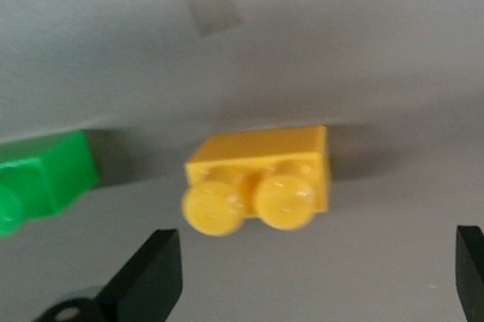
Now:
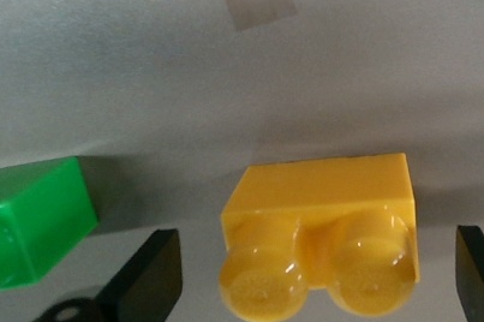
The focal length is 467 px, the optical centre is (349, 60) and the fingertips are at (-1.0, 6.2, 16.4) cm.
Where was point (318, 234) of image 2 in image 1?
[254, 178]
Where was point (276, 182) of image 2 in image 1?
[228, 145]
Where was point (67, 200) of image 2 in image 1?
[77, 159]
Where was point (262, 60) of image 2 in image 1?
[219, 58]
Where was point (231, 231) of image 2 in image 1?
[192, 176]
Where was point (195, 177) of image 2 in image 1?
[172, 144]
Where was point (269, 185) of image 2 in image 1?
[222, 146]
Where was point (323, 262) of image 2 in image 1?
[257, 197]
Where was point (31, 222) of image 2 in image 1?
[54, 172]
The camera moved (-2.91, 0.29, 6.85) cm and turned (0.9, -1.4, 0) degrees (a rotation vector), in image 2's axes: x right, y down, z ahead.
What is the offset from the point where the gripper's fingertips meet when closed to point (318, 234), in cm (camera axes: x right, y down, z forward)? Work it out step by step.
Same point in image 1: (254, 178)
Lens distortion: small
Without the rotation = (254, 178) rotated by (-0.9, 1.4, 0) degrees = (265, 185)
Parallax in x = 265 - 318 = -53 px
Pixels from centre = 265 - 349 = -84 px
Depth = (focal length · move right - pixels from centre · move ahead) / parallax = (467 · (-2.91) - (-84) · 6.85) / (-53) = (-1358.97 - (-575.4)) / (-53) = -783.57 / (-53) = 14.8 cm
Right of the camera = (x - centre x) · depth / focal length = (318 - 349) · 14.8 / 467 = -1.0 cm
Down from the camera = (y - centre y) · depth / focal length = (234 - 60) · 14.8 / 467 = 5.5 cm
Offset = (right, down, depth) - fingertips = (-1.0, 5.5, 14.8) - (-1.0, 6.2, 16.4) = (0.0, -0.7, -1.6) cm
Between the fingers? yes
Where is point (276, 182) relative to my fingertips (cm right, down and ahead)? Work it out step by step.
Same point in image 1: (228, 145)
Lens distortion: small
Without the rotation = (228, 145) rotated by (-0.9, 1.4, 0) degrees = (240, 152)
Parallax in x = 240 - 276 = -36 px
Pixels from centre = 240 - 349 = -109 px
Depth = (focal length · move right - pixels from centre · move ahead) / parallax = (467 · (-2.91) - (-109) · 6.85) / (-36) = (-1358.97 - (-746.65)) / (-36) = -612.32 / (-36) = 17.0 cm
Right of the camera = (x - centre x) · depth / focal length = (276 - 349) · 17.0 / 467 = -2.7 cm
Down from the camera = (y - centre y) · depth / focal length = (182 - 60) · 17.0 / 467 = 4.4 cm
Offset = (right, down, depth) - fingertips = (-2.7, 4.4, 17.0) - (-1.0, 6.2, 16.4) = (-1.7, -1.8, 0.6) cm
Between the fingers? maybe
